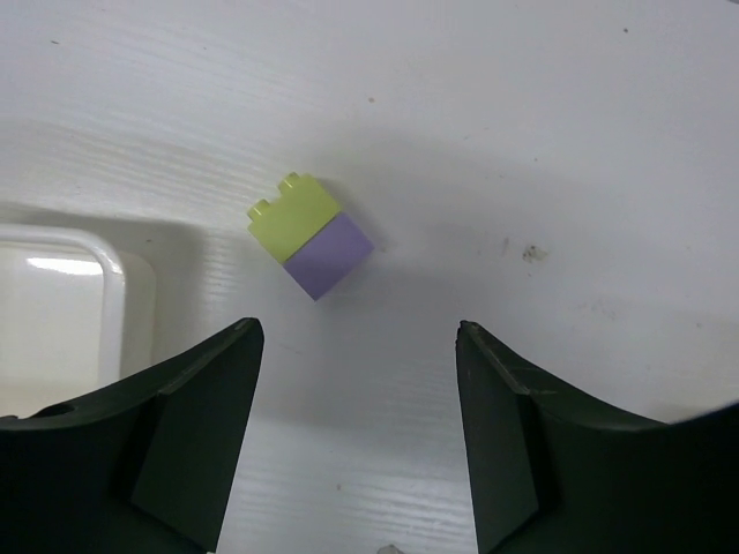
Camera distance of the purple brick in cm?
18.3 cm
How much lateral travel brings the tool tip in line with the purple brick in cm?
Left: 1.1 cm
